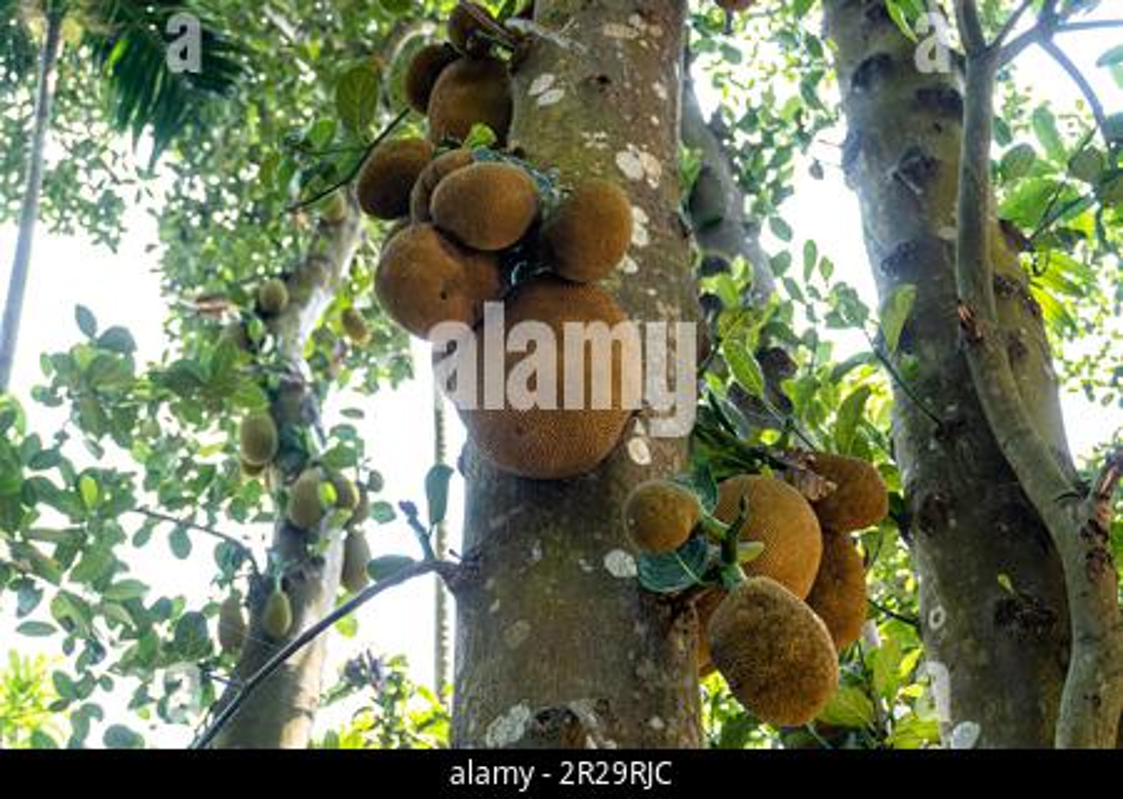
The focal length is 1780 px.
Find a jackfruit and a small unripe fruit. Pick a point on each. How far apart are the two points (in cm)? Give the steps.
Jackfruit: pixel (562, 423), depth ≈ 290.2 cm
Small unripe fruit: pixel (662, 515), depth ≈ 272.5 cm
Offset across the image ≈ 20.6 cm
Depth offset = 290.2 - 272.5 = 17.7 cm
Distance = sqrt(offset across the image^2 + depth offset^2) = sqrt(20.6^2 + 17.7^2) = 27.2 cm
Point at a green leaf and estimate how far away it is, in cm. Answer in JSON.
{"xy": [675, 568], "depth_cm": 276.1}
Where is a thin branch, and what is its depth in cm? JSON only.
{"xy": [310, 637], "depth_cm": 303.4}
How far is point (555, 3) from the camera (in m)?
3.802
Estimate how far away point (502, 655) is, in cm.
278.8
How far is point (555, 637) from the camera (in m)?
2.770
